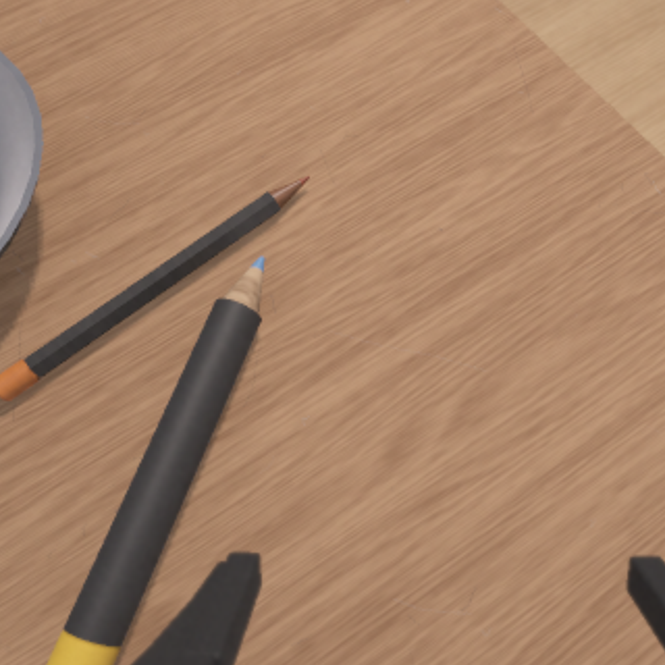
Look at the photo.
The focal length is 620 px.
> Find how much deeper the pencil seen at (140, 294) is than the marker seen at (154, 497) in this image.
39 mm
> Find how much deeper the surface at (194, 52) is than the surface at (271, 387) in this image.
68 mm
> Find how much deeper the surface at (262, 65) is than the surface at (541, 518) in this image.
89 mm
> Find how much deeper the surface at (171, 146) is than the surface at (439, 408) in this image.
57 mm
> How far does the camera sit from the surface at (337, 36)?
284 mm
> Length of the straight line joining the surface at (171, 146) and the surface at (194, 52)?
51 mm
> Could you work out the distance between the surface at (271, 387) and the marker seen at (154, 497)?
53 mm
